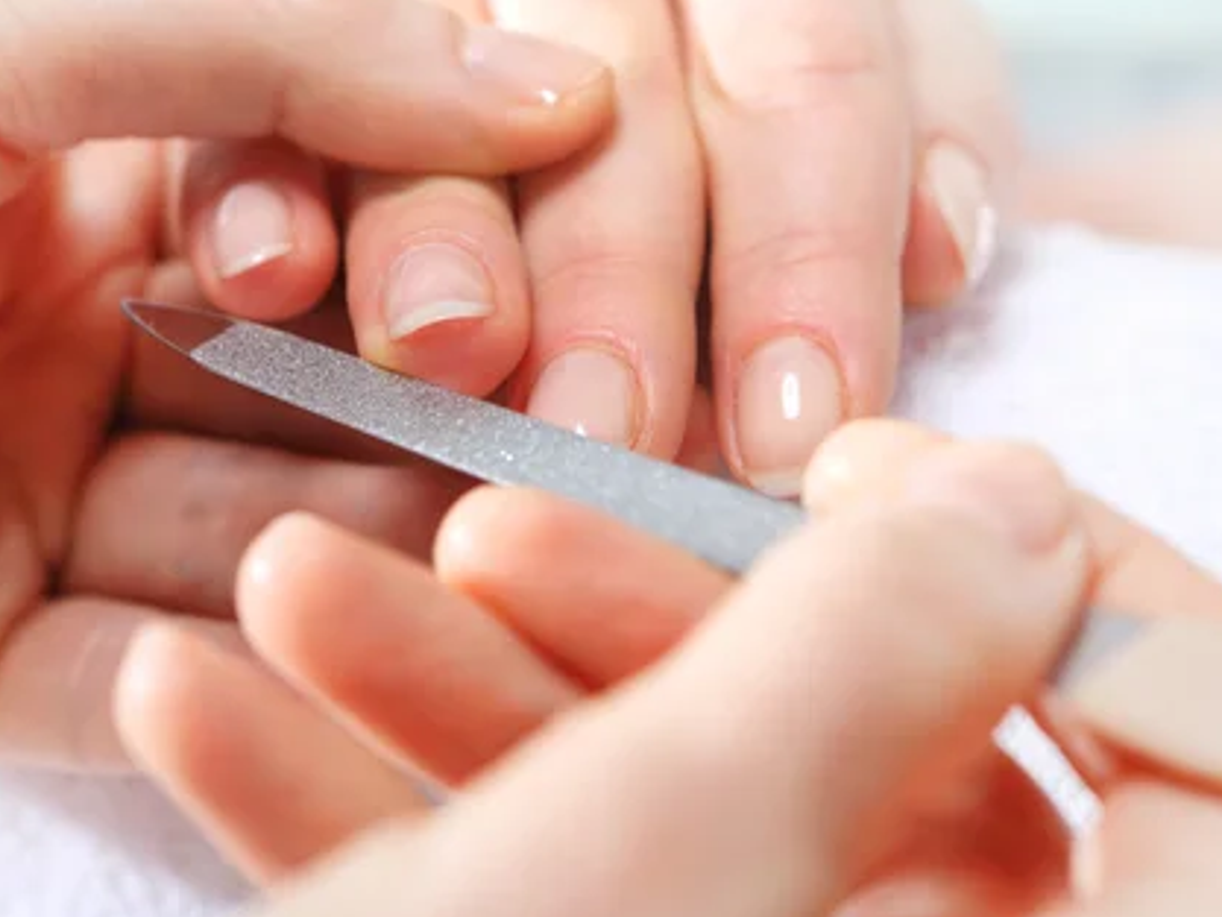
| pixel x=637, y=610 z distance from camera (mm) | 198 |
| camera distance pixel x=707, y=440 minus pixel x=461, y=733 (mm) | 81 |
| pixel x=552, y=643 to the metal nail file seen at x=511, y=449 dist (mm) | 25 |
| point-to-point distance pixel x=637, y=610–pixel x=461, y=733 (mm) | 17 |
